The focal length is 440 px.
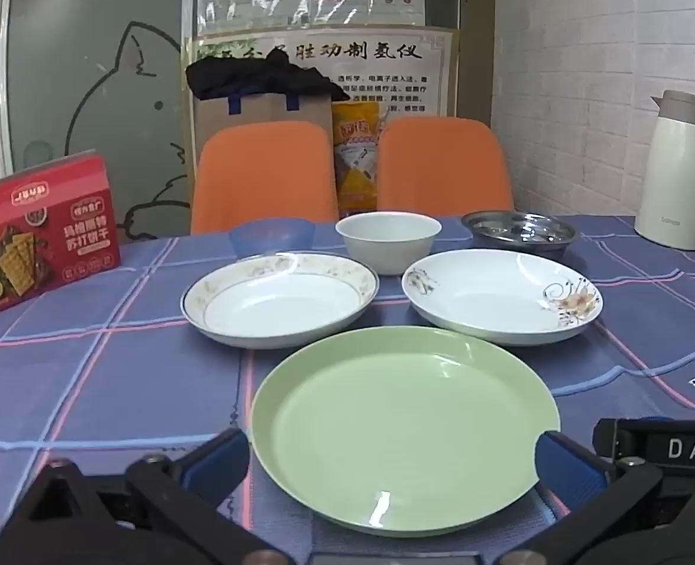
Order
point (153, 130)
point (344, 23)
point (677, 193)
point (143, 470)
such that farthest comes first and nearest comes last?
point (153, 130) > point (344, 23) > point (677, 193) > point (143, 470)

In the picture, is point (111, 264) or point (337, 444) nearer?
point (337, 444)

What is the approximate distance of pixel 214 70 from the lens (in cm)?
121.2

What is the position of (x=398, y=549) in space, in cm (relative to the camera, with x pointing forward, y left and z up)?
(17.4, -2.1, -12.1)

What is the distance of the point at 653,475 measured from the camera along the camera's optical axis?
0.232 feet

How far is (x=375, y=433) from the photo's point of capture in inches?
9.77

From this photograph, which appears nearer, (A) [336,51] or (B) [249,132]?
(B) [249,132]

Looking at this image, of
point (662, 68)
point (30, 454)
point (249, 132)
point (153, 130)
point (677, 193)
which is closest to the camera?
point (30, 454)

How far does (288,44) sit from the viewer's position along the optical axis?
1347mm

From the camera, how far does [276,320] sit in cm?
38.3

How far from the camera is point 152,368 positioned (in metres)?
0.322

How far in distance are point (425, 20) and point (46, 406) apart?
5.071 feet

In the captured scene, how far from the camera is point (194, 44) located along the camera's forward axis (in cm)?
130.2

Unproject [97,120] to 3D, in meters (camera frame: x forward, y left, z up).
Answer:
(1.388, 0.952, 0.622)

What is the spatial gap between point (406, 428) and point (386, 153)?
92.6 cm

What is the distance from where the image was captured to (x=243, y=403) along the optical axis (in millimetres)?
281

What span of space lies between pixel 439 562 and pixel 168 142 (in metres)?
1.658

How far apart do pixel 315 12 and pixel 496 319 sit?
4.497ft

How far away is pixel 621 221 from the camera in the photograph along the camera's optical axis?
680mm

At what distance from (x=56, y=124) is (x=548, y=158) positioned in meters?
1.739

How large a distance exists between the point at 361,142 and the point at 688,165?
40.90 inches

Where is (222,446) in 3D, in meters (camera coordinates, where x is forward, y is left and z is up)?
(0.114, 0.036, -0.045)

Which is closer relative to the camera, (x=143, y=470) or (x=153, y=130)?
(x=143, y=470)
